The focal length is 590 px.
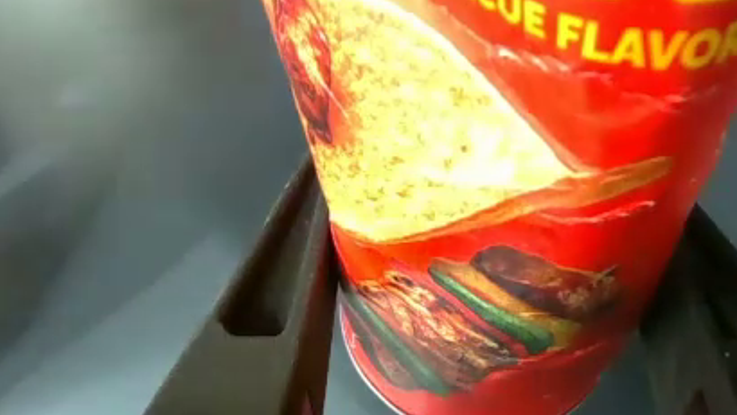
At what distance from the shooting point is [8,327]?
0.226 metres

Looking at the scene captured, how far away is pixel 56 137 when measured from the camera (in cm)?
26.2

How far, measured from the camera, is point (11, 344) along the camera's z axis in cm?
22.3

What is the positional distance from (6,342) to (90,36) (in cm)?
14.8

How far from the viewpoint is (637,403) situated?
185mm

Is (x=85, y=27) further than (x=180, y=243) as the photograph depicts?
Yes

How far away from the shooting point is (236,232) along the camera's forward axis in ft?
0.796

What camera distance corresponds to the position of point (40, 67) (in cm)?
28.5

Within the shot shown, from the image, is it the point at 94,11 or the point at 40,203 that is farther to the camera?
the point at 94,11

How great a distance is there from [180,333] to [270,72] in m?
0.129

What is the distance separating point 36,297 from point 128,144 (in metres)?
0.070

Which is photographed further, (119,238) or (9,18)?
(9,18)

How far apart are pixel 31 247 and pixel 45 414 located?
0.064 m

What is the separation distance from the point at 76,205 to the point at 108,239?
0.064 feet

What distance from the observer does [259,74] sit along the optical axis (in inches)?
11.28

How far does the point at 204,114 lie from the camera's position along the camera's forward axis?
274mm

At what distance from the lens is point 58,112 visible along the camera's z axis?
0.270 metres

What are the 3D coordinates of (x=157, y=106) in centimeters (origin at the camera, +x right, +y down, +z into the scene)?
(-9.3, -4.5, 27.2)

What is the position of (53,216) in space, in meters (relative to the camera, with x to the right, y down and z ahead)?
(-0.121, 0.003, 0.243)

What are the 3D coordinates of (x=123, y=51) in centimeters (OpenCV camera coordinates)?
(-11.5, -7.5, 29.0)

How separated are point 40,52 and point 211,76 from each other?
8.0cm
